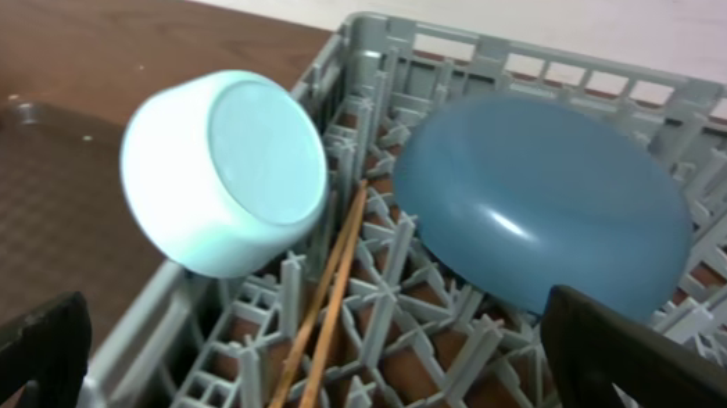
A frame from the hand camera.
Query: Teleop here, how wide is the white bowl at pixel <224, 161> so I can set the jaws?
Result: About 11.0cm
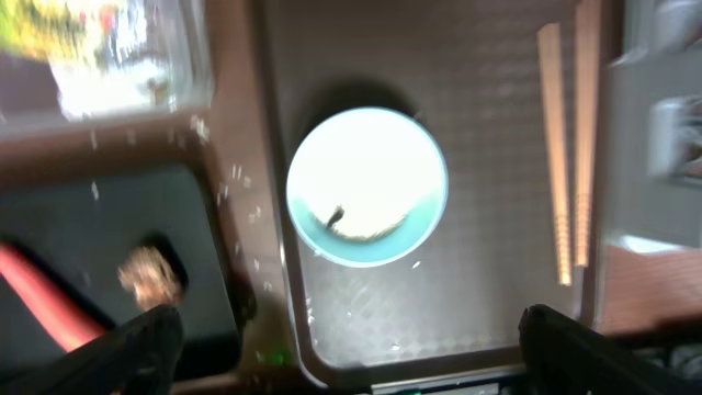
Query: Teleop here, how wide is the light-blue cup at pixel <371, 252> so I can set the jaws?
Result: About 12.7cm
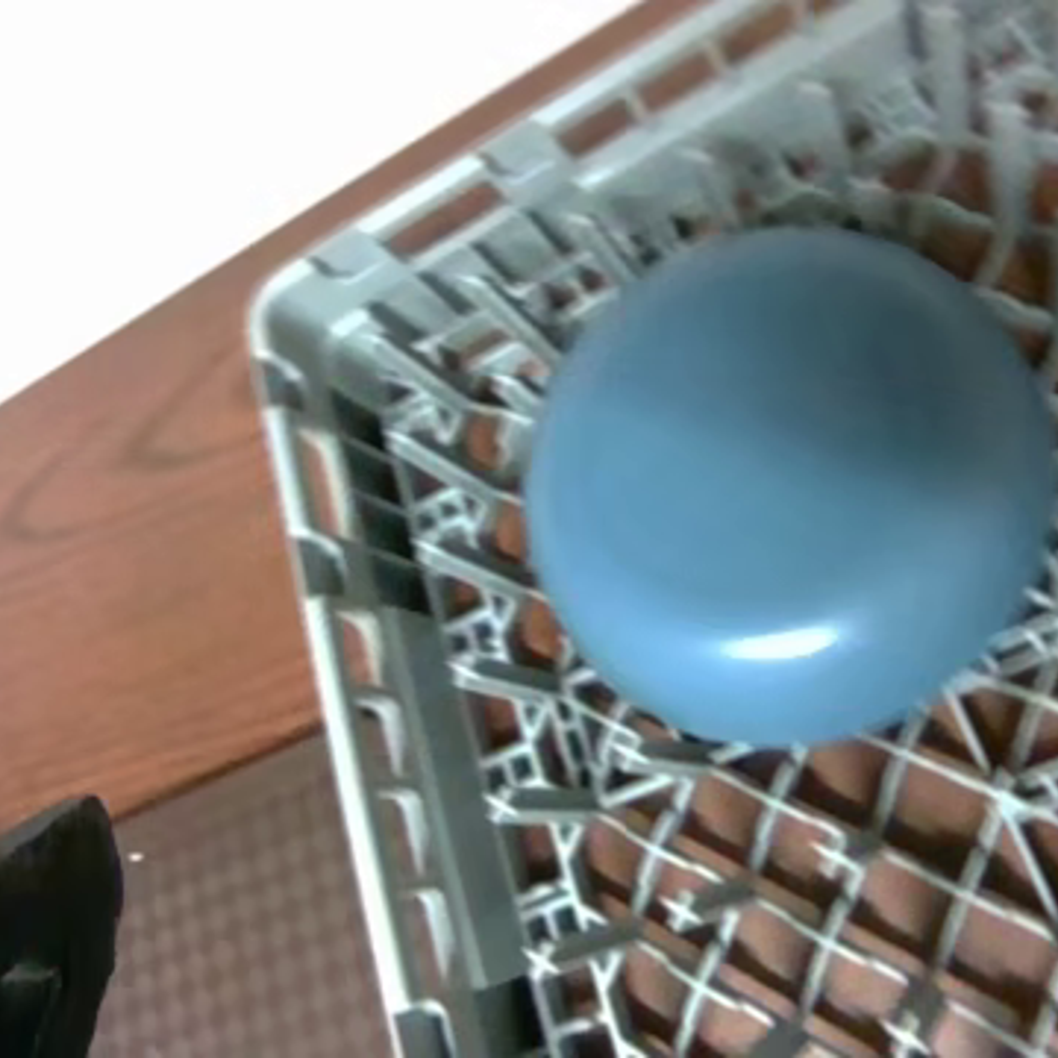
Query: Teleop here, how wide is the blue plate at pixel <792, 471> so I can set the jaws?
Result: About 17.8cm
